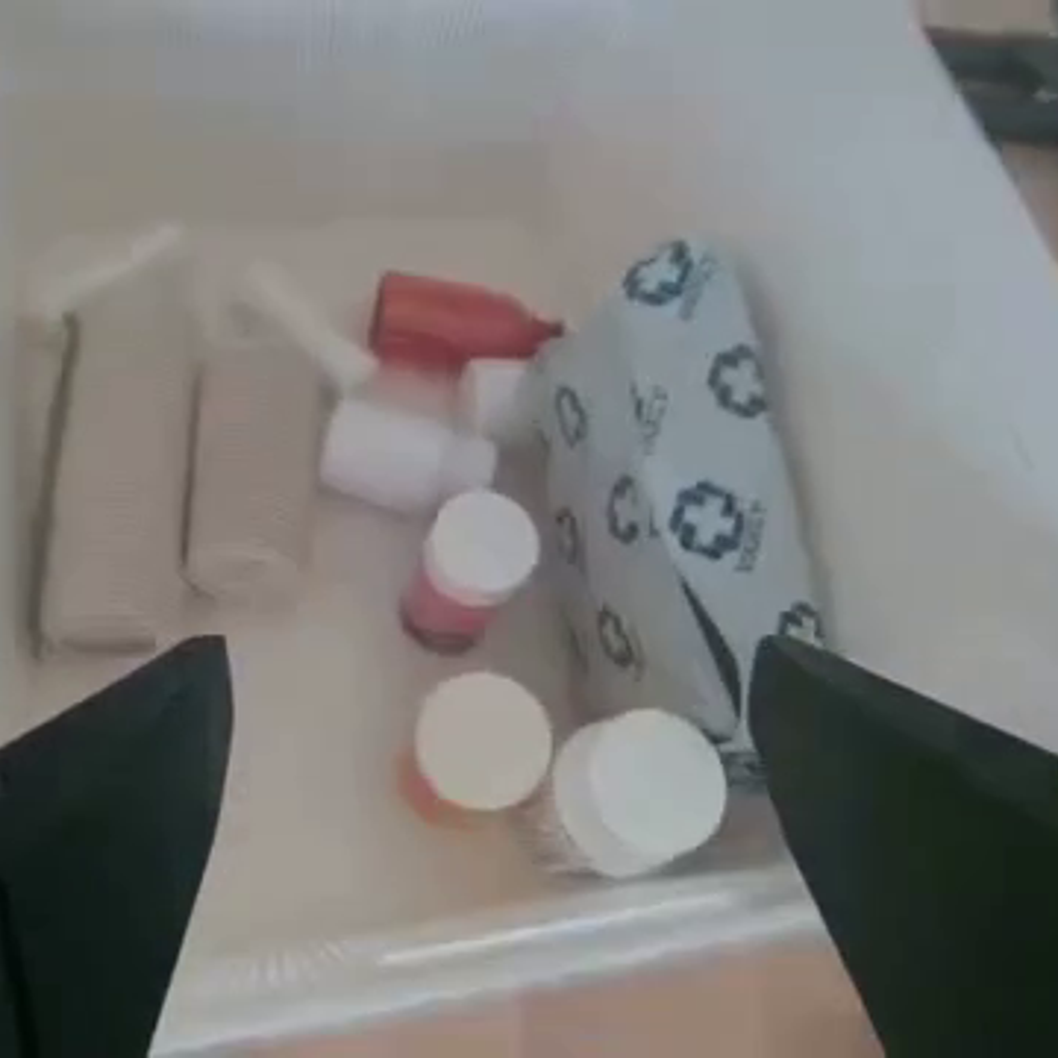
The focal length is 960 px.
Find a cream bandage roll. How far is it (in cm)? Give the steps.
Pixel: (263, 398)
Edge pixels: (240, 600), (267, 349)
Size in the image = sqrt((267 - 240)^2 + (600 - 349)^2) = 252 px
Real size: about 10.9 cm
Distance = focal length * real size / size in the image = 960 * 10.9 / 252 = 41.5 cm
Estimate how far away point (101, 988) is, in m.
0.079
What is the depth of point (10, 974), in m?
0.067
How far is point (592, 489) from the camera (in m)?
0.334
